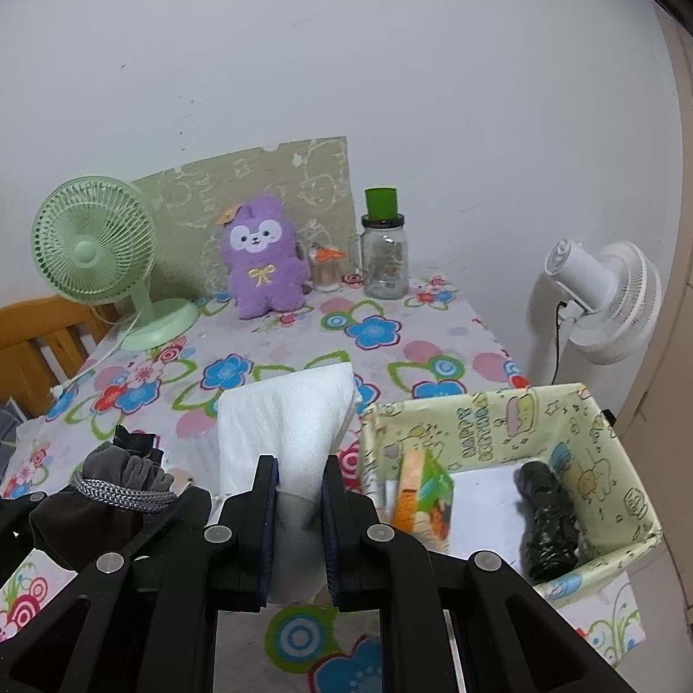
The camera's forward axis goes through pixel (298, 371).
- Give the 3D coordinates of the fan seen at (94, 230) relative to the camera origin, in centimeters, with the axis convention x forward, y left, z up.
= (40.8, 29.3, 21.5)
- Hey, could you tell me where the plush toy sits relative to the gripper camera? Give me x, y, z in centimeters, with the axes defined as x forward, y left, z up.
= (56.0, 5.0, 16.7)
